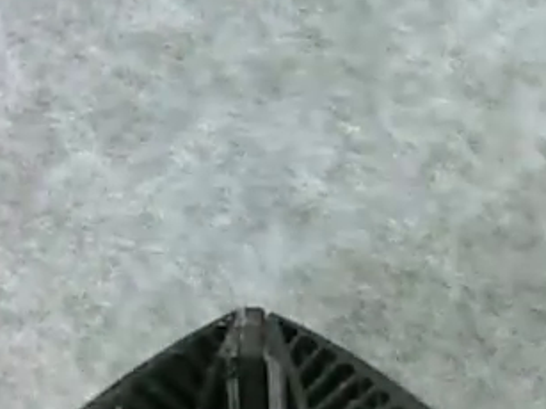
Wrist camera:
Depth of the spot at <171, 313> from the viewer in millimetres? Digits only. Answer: 153
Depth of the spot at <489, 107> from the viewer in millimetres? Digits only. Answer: 153
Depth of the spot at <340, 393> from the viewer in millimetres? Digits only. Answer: 108
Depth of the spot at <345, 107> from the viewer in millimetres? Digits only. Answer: 153
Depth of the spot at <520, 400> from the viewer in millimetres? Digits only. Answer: 154
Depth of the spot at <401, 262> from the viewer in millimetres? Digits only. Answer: 153
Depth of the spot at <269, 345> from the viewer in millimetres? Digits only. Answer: 122
